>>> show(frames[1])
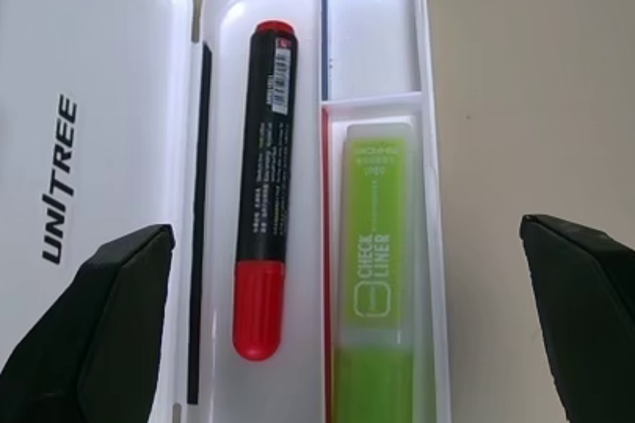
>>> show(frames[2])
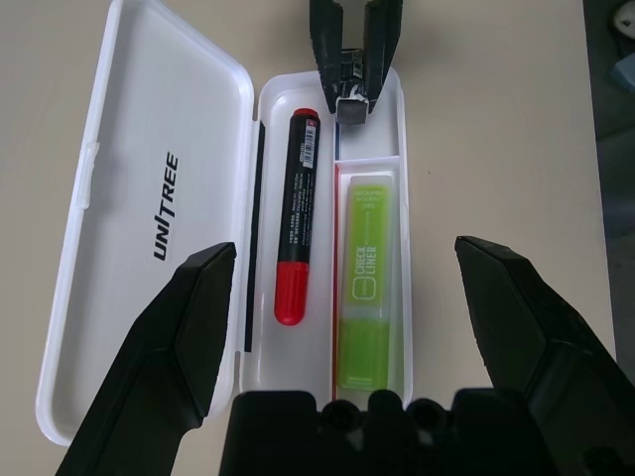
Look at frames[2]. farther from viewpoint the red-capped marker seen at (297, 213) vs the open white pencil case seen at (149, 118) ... The red-capped marker
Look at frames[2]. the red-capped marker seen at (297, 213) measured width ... 1.6 cm
